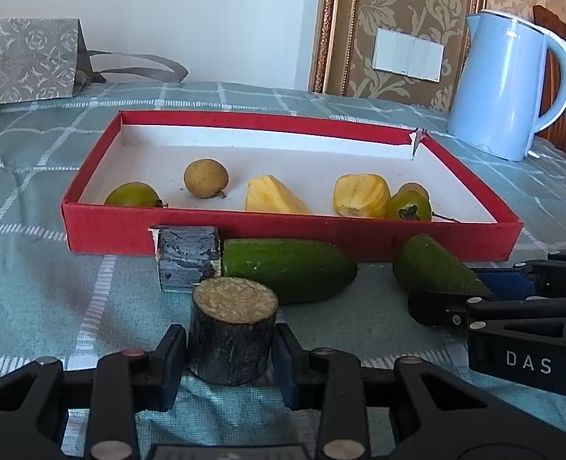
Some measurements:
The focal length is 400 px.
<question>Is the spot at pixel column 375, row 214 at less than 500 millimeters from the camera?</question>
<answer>Yep</answer>
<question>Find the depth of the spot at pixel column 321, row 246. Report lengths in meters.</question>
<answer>Around 0.204 meters.</answer>
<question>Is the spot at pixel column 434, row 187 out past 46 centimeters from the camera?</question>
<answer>Nope</answer>
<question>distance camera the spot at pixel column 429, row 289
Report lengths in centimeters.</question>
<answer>Roughly 20.4 centimeters from the viewpoint.</answer>
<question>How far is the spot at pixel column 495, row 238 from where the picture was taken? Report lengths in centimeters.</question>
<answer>It's 25.6 centimeters away.</answer>
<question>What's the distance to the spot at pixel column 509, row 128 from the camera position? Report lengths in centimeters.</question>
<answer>It's 54.7 centimeters away.</answer>
